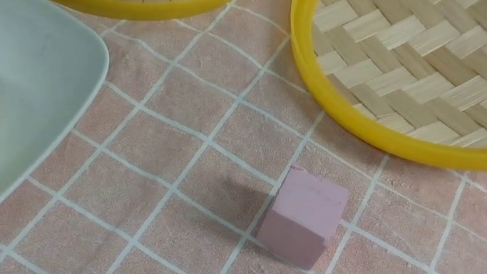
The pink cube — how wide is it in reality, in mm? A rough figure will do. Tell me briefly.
Somewhere near 34 millimetres.
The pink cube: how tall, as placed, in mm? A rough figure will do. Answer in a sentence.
It's 34 millimetres tall.
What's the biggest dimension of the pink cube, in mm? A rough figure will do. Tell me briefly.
Somewhere around 48 millimetres.
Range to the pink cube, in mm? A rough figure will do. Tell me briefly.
326 millimetres from the camera.
